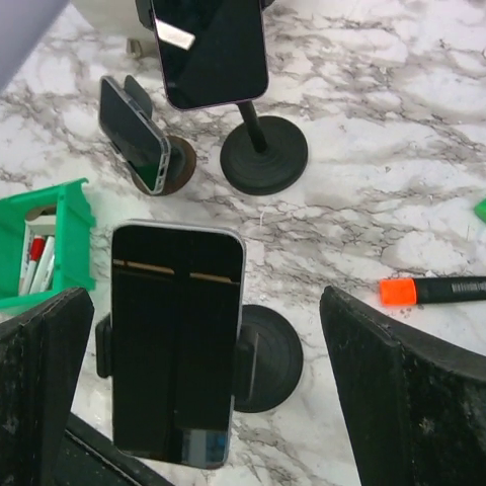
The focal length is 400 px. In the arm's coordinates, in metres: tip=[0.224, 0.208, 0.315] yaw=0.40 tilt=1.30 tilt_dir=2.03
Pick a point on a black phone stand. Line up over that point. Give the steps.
Black phone stand: at (268, 346)
Going straight down, the gripper lands at: (238, 333)
Error right in the picture ~ -0.010 m (measured parallel to the ground, though from here the point appears right of the landing spot)
Error up in the picture ~ 0.031 m (measured parallel to the ground, though from here the point appears below the landing spot)
Picture right, in the arm's axes = (cos(yaw), sin(yaw)) = (cos(0.40), sin(0.40)) = (0.921, 0.389)
Picture up, in the arm's axes = (-sin(yaw), cos(yaw)) = (-0.389, 0.921)
Move = error right * picture right + error up * picture up = -0.010 * (0.921, 0.389) + 0.031 * (-0.389, 0.921) = (-0.021, 0.025) m
Target = tip + move = (0.224, 0.208) + (-0.021, 0.025) = (0.203, 0.233) m
Length of the move = sqrt((-0.021)**2 + 0.025**2) = 0.033 m
Lined up to begin with (within 0.02 m)? 0.033 >= 0.02, so no
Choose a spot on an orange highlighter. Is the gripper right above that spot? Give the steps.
Orange highlighter: at (434, 289)
Going straight down, the gripper lands at: (238, 333)
Error right in the picture ~ 0.161 m
Error up in the picture ~ 0.077 m
Picture right, in the arm's axes = (cos(yaw), sin(yaw)) = (cos(0.40), sin(0.40)) = (0.921, 0.389)
Picture up, in the arm's axes = (-sin(yaw), cos(yaw)) = (-0.389, 0.921)
Move = error right * picture right + error up * picture up = 0.161 * (0.921, 0.389) + 0.077 * (-0.389, 0.921) = (0.118, 0.134) m
Target = tip + move = (0.224, 0.208) + (0.118, 0.134) = (0.342, 0.342) m
Length of the move = sqrt(0.118**2 + 0.134**2) = 0.179 m
Lined up (within 0.02 m)? 0.179 >= 0.02, so no
